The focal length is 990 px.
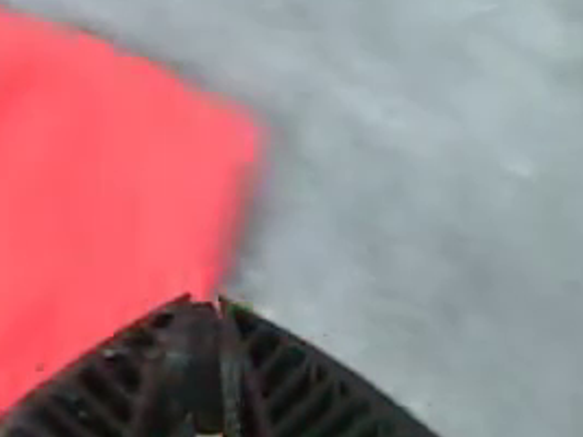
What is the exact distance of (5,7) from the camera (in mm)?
194

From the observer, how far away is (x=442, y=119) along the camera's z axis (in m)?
0.223

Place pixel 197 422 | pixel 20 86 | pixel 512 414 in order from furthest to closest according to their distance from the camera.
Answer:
pixel 512 414, pixel 20 86, pixel 197 422

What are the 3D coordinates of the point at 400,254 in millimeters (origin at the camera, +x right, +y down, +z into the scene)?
(25, 8, 225)

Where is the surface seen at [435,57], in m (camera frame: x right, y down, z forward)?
(0.032, -0.036, 0.220)

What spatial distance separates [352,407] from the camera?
0.110 meters

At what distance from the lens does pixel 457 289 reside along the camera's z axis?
0.756 feet

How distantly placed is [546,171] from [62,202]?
11.1cm

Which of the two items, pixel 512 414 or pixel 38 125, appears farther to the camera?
pixel 512 414

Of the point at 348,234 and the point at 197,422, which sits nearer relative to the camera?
the point at 197,422

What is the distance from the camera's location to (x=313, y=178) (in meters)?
0.216

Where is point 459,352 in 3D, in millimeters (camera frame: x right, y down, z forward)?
(39, 31, 233)

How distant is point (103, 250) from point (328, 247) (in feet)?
0.162

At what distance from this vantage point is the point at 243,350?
123 millimetres

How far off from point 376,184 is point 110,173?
0.059 meters

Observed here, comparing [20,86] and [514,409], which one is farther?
[514,409]

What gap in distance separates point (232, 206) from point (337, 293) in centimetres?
3.2

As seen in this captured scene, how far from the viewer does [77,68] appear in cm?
19.9

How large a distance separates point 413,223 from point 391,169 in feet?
0.045

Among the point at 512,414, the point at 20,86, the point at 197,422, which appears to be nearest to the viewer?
the point at 197,422

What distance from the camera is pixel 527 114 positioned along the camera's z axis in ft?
0.750

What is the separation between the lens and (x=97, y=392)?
11.4 centimetres
